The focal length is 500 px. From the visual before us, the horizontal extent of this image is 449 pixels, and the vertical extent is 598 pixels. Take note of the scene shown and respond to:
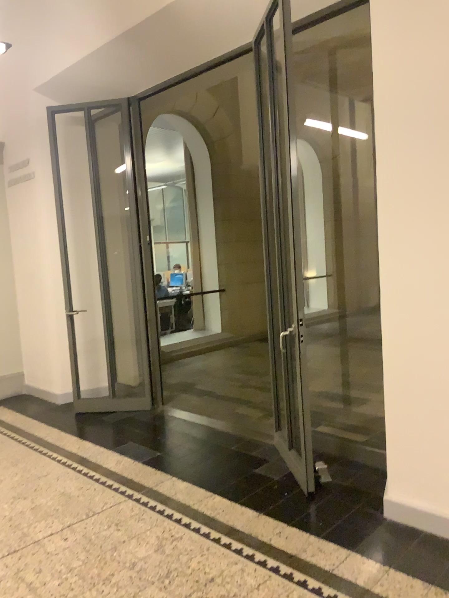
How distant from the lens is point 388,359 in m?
2.71

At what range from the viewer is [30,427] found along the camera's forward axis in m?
4.59

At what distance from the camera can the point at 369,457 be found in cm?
351

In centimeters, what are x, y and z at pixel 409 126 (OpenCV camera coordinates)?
(94, -84, 252)

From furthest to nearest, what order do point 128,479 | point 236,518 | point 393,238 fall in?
point 128,479, point 236,518, point 393,238

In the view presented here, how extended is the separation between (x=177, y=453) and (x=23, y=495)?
112 cm

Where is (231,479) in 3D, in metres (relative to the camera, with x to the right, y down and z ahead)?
(0.05, 1.26, 3.35)

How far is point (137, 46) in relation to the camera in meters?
4.27

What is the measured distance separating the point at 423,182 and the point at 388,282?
0.54 meters

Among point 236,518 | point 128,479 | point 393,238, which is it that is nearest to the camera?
point 393,238

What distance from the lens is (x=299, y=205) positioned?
2.98 metres

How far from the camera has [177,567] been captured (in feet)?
8.01

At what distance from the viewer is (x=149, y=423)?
4.57 m

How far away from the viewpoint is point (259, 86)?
369 cm

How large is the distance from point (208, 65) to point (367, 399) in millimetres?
3363

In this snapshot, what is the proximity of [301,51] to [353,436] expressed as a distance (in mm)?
3094

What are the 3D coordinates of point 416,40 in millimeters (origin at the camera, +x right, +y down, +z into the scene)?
(954, -1252, 2459)

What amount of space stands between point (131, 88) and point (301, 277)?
9.50 ft

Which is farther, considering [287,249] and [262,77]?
[262,77]

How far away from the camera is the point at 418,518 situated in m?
2.66

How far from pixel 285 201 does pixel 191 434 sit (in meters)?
2.24
